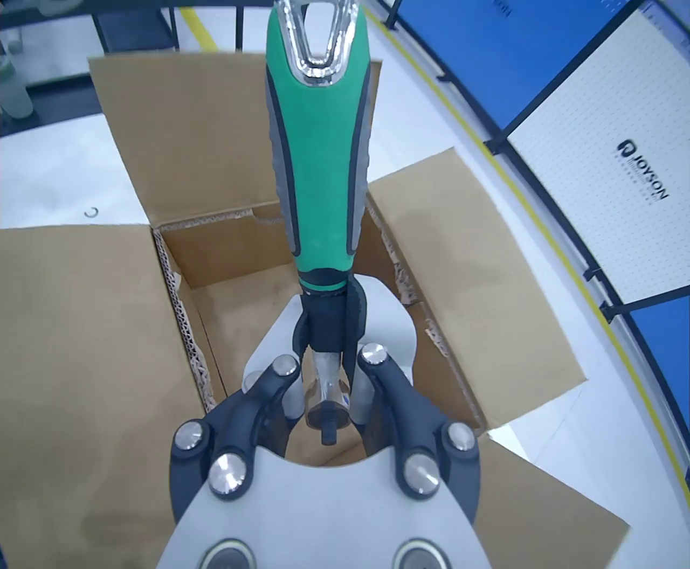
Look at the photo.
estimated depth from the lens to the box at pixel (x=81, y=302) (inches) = 7
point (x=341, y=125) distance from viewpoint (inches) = 3
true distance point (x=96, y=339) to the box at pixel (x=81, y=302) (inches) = 1
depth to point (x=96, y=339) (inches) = 7
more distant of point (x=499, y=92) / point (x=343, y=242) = point (x=499, y=92)
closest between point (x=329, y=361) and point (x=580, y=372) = point (x=329, y=361)
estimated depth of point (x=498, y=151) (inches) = 76
